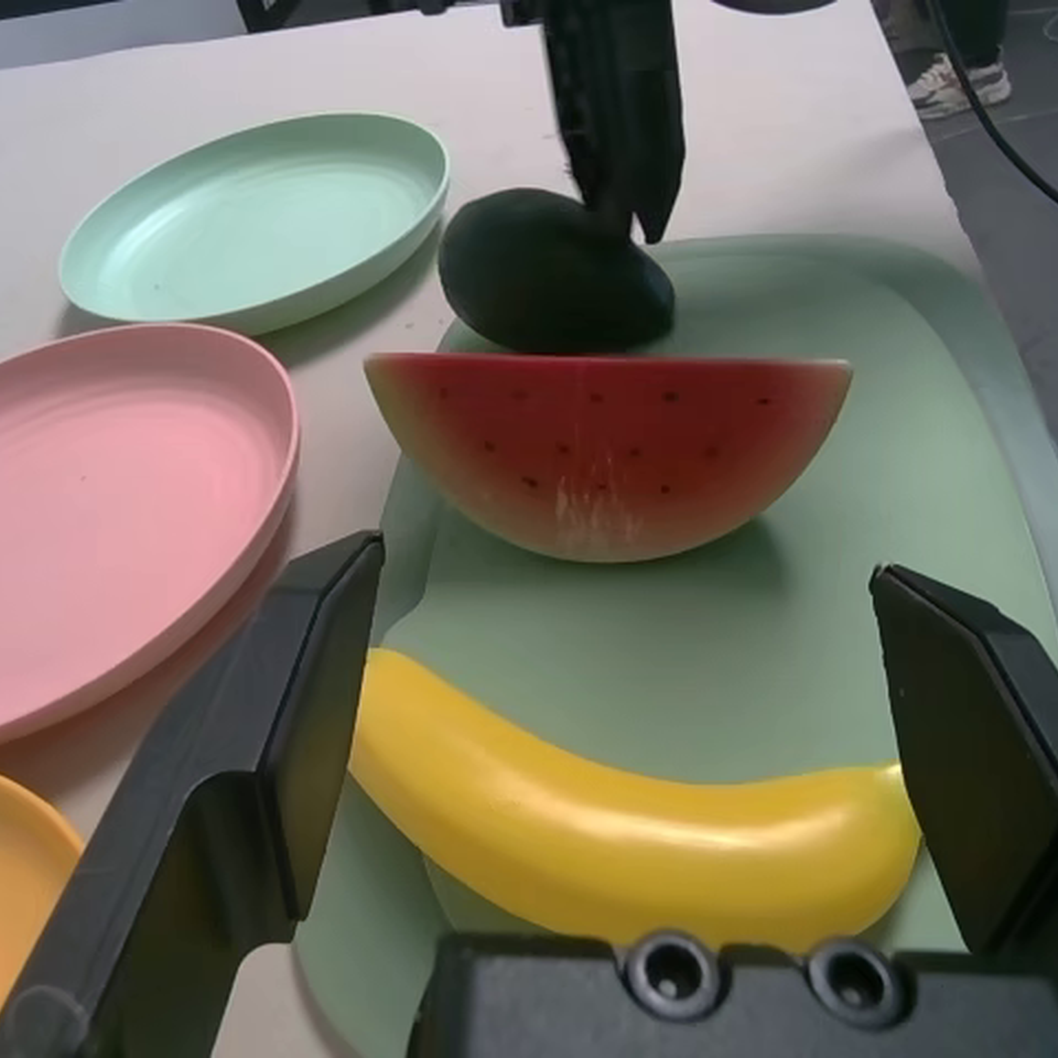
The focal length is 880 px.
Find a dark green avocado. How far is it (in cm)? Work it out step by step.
Location: (549, 270)
Edges: (439, 271), (662, 271)
Span in the image = 662 − 439 = 223 px
Actual span ≈ 8.3 cm
Distance = focal length × actual span / span in the image = 880 × 8.3 / 223 = 32.8 cm
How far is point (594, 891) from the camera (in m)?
0.171
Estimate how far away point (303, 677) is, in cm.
9.1
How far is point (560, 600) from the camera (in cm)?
26.7
